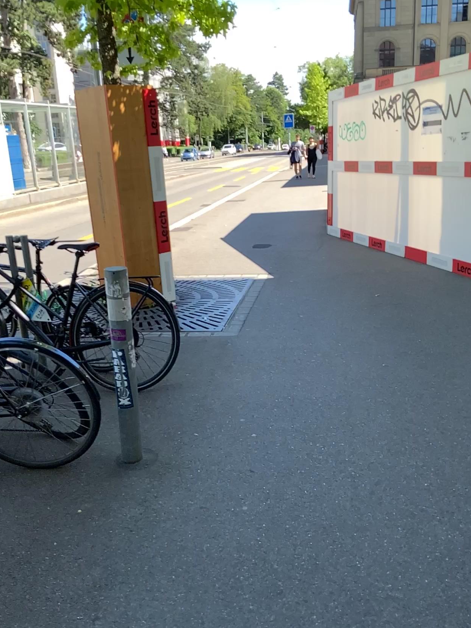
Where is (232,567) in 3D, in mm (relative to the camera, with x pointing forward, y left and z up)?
(2139, 10, -900)

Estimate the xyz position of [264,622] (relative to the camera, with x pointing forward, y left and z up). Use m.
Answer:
(1.89, -0.09, -0.96)

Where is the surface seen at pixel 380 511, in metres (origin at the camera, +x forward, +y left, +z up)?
(2.40, -0.58, -0.78)

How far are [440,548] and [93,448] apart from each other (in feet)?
5.66

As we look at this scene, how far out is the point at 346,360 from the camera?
406cm

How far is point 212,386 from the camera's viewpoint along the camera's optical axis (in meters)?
3.79

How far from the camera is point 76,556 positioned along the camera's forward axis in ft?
7.39

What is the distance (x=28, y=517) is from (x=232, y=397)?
4.65 feet

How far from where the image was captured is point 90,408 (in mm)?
2823

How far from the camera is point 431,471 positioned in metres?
2.66

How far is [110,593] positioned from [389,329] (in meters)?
3.15

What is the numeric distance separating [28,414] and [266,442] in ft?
3.89

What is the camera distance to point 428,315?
4.94 m

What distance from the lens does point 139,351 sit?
4431mm

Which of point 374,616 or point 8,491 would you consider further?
point 8,491

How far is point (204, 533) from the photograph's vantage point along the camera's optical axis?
234 cm

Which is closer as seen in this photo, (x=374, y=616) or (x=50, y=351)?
(x=374, y=616)

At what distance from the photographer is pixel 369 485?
2585 mm

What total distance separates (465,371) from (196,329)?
2.16 meters

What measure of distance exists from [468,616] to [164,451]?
1.58 m
